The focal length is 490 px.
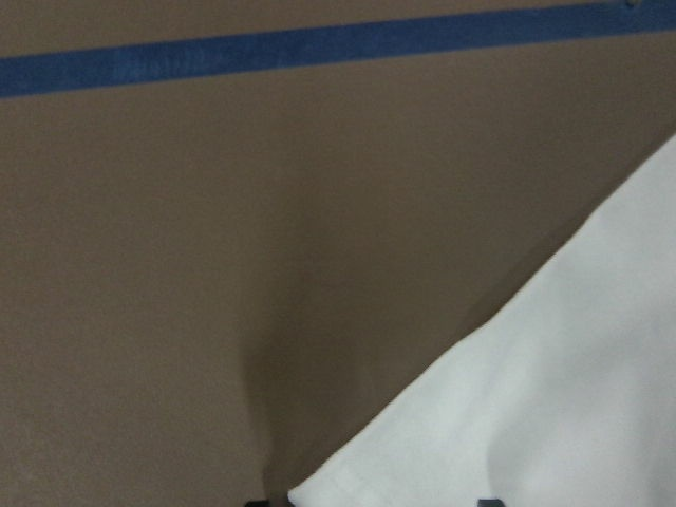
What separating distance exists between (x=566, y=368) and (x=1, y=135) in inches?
7.03

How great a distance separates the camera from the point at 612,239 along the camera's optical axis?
0.507 feet

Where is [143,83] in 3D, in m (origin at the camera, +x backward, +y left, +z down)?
(-0.132, 0.052, -0.046)

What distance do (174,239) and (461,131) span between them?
0.09m

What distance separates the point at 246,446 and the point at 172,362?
34 millimetres

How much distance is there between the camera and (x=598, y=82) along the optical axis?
14.8cm

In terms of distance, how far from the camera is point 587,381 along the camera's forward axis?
0.16m

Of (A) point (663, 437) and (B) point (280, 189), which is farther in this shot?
(A) point (663, 437)

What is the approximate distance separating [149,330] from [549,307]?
12.2 cm

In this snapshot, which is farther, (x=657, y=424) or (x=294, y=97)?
(x=657, y=424)

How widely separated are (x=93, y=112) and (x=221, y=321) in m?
0.07

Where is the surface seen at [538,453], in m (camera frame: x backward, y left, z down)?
(-0.161, -0.066, 0.065)

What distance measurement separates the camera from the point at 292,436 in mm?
150

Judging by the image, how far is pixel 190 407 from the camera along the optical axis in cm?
14.5

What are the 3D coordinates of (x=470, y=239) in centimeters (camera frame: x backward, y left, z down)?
(-14.9, -4.0, -0.5)

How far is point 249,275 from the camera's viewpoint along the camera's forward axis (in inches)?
5.59

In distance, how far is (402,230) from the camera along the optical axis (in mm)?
146

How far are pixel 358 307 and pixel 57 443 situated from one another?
0.10 meters

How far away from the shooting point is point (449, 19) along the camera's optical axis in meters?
0.14

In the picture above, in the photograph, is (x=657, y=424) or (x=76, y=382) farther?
(x=657, y=424)

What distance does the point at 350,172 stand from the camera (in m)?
0.14
